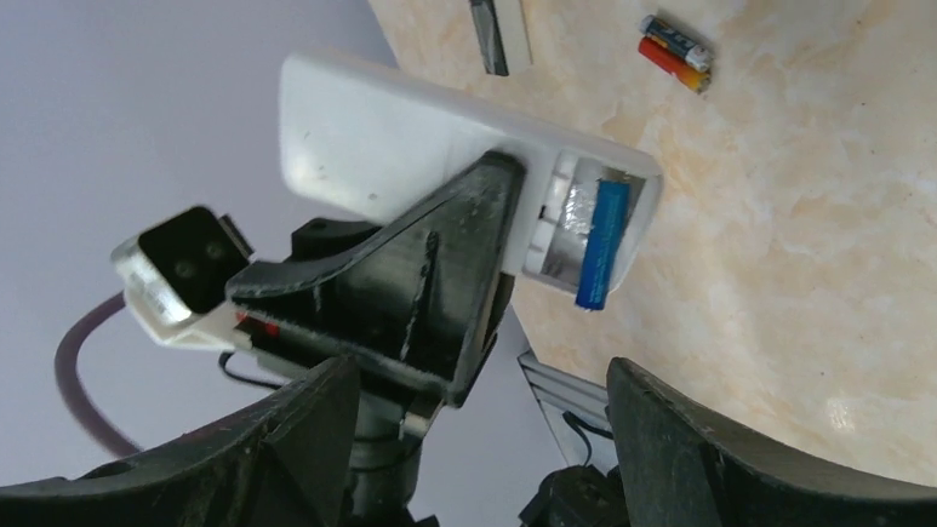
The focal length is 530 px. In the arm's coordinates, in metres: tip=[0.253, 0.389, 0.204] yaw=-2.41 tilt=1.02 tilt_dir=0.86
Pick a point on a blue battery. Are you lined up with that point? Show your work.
Blue battery: at (601, 241)
Where the gripper would land, going straight down: (885, 140)
Gap right in the image ≈ -0.015 m
Gap up in the image ≈ 0.006 m (measured in the arm's xy plane; from this camera angle, the point appears below the landing spot)
Image right, in the arm's axes = (cos(yaw), sin(yaw)) = (cos(-2.41), sin(-2.41)) = (-0.744, -0.668)
Image up, in the arm's axes = (-sin(yaw), cos(yaw)) = (0.668, -0.744)
Move = gap right × image right + gap up × image up = -0.015 × (-0.744, -0.668) + 0.006 × (0.668, -0.744) = (0.015, 0.006) m
Goal = tip + move = (0.253, 0.389) + (0.015, 0.006) = (0.268, 0.395) m
Length of the move = √(0.015² + 0.006²) = 0.016 m
Lined up (within 0.02 m)? 0.016 < 0.02, so yes
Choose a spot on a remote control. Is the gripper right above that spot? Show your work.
Remote control: at (404, 139)
Where the gripper would land, going straight down: (885, 140)
Gap right in the image ≈ -0.074 m
Gap up in the image ≈ 0.021 m
Image right, in the arm's axes = (cos(yaw), sin(yaw)) = (cos(-2.41), sin(-2.41)) = (-0.744, -0.668)
Image up, in the arm's axes = (-sin(yaw), cos(yaw)) = (0.668, -0.744)
Move = gap right × image right + gap up × image up = -0.074 × (-0.744, -0.668) + 0.021 × (0.668, -0.744) = (0.069, 0.034) m
Goal = tip + move = (0.253, 0.389) + (0.069, 0.034) = (0.322, 0.423) m
Length of the move = √(0.069² + 0.034²) = 0.077 m
Lined up (within 0.02 m)? 0.077 ≥ 0.02, so no
